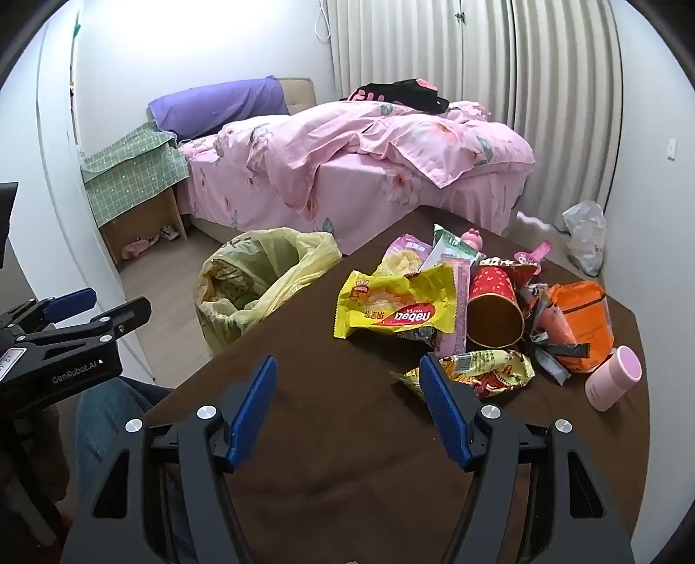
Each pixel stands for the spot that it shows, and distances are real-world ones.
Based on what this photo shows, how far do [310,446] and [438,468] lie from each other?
0.105m

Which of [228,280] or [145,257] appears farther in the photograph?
[145,257]

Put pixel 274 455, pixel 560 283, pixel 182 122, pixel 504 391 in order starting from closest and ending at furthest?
pixel 274 455, pixel 504 391, pixel 560 283, pixel 182 122

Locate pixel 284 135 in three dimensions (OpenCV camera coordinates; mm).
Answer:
(-172, -424, 623)

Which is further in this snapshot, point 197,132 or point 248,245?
point 197,132

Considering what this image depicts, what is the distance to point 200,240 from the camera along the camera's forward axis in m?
1.559

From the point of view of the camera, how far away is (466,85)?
59.55 inches

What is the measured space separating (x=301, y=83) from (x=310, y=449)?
110.78 inches

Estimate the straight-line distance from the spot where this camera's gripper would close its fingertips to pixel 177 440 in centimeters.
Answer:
8.7

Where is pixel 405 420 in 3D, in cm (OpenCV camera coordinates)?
(4.9, 10.9, 20.8)

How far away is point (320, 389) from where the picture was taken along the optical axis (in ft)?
0.753

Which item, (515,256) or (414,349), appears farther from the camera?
(515,256)

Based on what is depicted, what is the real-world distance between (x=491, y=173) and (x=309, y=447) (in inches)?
24.61

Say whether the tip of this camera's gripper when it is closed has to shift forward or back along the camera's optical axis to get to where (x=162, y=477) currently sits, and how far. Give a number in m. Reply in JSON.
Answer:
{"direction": "back", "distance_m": 0.075}

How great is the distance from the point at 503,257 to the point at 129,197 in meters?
1.827

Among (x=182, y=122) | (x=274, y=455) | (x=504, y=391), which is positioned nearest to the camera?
(x=274, y=455)

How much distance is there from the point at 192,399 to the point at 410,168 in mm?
529

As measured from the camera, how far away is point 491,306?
0.815 feet

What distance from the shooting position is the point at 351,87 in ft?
7.056

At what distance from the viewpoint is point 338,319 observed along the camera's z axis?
0.282 m

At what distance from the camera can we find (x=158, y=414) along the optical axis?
0.628 ft

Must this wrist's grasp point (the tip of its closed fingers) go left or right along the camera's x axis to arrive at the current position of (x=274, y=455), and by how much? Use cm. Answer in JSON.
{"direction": "left", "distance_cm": 6.0}

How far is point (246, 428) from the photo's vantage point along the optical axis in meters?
0.074

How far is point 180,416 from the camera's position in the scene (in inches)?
7.64

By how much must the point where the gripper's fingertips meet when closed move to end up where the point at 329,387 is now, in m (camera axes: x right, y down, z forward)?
(-0.018, 0.049, 0.103)

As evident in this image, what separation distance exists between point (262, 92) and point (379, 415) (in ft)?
7.940

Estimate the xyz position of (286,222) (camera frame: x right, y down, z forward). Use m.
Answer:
(-0.207, -0.234, 0.868)
